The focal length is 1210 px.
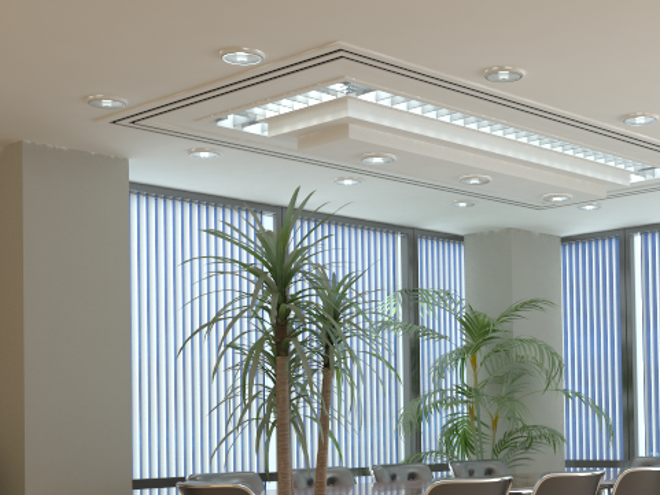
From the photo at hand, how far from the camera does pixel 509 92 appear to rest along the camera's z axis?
7.01 meters

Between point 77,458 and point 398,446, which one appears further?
point 398,446

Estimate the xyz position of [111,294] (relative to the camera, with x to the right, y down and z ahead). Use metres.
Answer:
(-1.48, 0.33, 8.55)

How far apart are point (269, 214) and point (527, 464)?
11.3ft

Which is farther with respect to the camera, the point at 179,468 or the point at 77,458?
the point at 179,468

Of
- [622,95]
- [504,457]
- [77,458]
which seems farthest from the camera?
[504,457]

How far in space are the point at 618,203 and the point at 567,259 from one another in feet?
6.38

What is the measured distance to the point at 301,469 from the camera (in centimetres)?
857

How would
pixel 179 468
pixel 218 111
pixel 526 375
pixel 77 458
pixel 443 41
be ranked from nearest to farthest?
1. pixel 443 41
2. pixel 218 111
3. pixel 77 458
4. pixel 179 468
5. pixel 526 375

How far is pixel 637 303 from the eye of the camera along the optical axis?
11.5m

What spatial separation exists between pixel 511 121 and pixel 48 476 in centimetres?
377

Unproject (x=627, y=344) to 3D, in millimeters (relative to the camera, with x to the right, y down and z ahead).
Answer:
(2871, 925, 11462)

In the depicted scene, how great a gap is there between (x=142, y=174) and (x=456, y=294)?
4022 mm

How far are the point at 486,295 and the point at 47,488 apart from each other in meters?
5.14

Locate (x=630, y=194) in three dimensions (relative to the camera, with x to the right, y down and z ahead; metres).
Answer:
(2.47, -0.45, 9.87)

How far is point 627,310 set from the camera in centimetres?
1151

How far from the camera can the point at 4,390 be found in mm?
8199

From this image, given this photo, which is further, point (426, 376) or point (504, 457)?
point (426, 376)

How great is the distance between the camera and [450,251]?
1211 cm

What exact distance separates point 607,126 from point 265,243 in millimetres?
3852

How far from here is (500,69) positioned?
21.4 ft

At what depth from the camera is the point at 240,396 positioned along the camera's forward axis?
10.2 metres

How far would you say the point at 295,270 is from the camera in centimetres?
452
